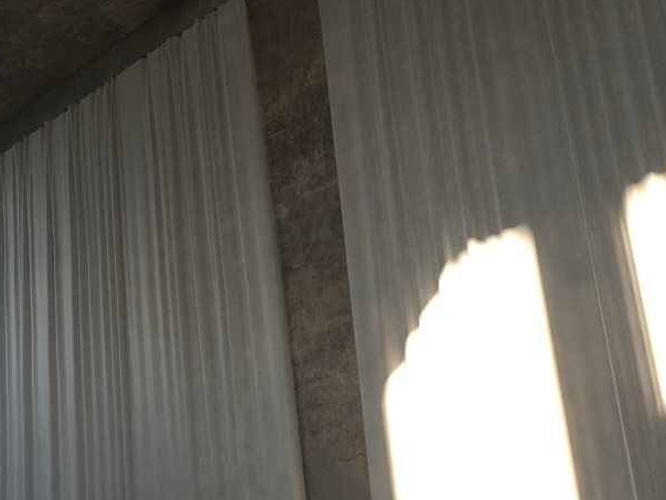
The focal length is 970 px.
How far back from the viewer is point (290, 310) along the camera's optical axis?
10.7 meters

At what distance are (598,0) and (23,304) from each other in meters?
8.79

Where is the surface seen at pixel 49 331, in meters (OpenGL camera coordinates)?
(-3.94, -1.12, -13.25)

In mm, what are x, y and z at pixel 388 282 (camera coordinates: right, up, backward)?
(559, -328, -9831)

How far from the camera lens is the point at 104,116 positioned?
1355cm

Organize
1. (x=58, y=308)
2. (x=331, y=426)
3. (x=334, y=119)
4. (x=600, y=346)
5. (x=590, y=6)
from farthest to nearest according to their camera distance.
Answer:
1. (x=58, y=308)
2. (x=334, y=119)
3. (x=331, y=426)
4. (x=590, y=6)
5. (x=600, y=346)

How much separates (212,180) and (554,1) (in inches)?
177

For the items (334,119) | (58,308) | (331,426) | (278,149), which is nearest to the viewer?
(331,426)

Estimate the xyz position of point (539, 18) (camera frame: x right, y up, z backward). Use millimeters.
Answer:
(1910, 2127, -9403)

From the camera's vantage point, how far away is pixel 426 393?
9201mm

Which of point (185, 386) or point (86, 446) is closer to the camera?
point (185, 386)

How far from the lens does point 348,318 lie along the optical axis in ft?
33.4

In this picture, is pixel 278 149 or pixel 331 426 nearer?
pixel 331 426

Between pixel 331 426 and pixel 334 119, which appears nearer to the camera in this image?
pixel 331 426

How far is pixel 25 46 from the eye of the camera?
13.9 meters

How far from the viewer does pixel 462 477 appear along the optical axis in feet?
28.3

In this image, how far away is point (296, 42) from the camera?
1168cm

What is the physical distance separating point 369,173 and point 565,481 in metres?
3.83

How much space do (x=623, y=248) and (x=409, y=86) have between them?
3031 millimetres

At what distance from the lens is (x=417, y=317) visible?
9489 mm

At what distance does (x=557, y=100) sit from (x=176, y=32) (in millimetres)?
6015

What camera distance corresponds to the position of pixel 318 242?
1073 cm

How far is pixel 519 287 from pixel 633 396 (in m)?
1.44
